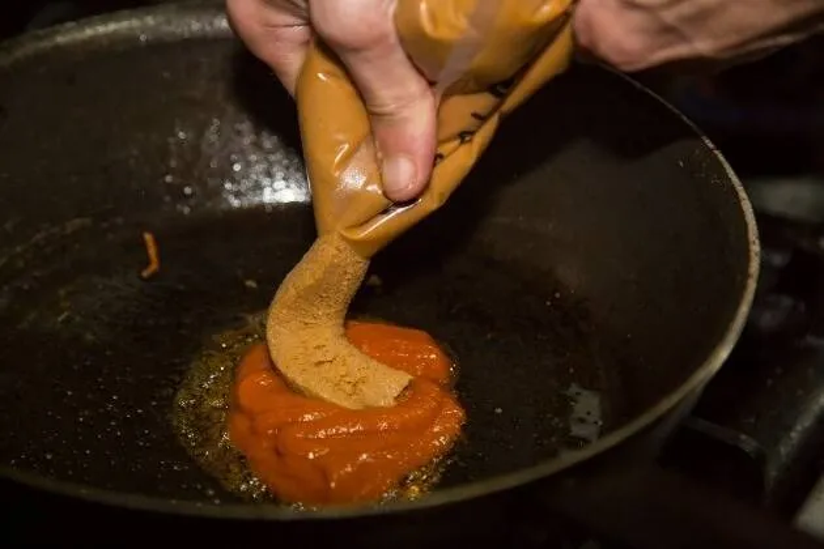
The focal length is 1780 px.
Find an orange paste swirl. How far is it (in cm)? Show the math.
Pixel: (344, 434)
Edge pixels: (237, 447), (454, 398)
Size in the image = sqrt((454 - 237)^2 + (447 - 398)^2) = 222 px
Physical size: about 8.7 cm
Depth = focal length * physical size / size in the image = 1780 * 8.7 / 222 = 69.8 cm
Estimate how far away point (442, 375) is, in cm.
73.6
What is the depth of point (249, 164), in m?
0.843
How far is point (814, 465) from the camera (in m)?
0.731
